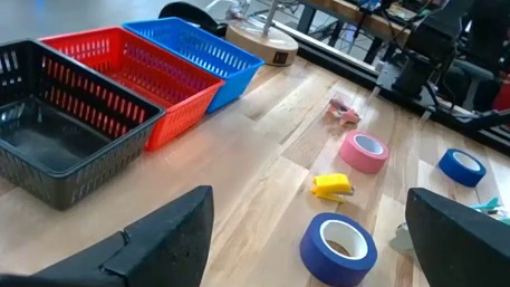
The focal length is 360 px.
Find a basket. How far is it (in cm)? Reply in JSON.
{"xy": [37, 116], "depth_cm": 33.8}
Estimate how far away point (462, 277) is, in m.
0.080
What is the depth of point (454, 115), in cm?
72.1
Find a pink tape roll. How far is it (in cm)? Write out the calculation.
Position in the image: (364, 151)
Endpoints: (344, 142), (384, 164)
Apparent span = √((384 − 344)² + (164 − 142)²) = 46 px
Physical span ≈ 5.8 cm
Distance from the camera = focal length × physical span / apparent span = 360 × 5.8 / 46 = 45.4 cm
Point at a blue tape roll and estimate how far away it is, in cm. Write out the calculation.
Position in the image: (337, 268)
Endpoints: (308, 227), (365, 273)
Apparent span = √((365 − 308)² + (273 − 227)²) = 73 px
Physical span ≈ 5.8 cm
Distance from the camera = focal length × physical span / apparent span = 360 × 5.8 / 73 = 28.6 cm
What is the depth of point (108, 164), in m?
0.284
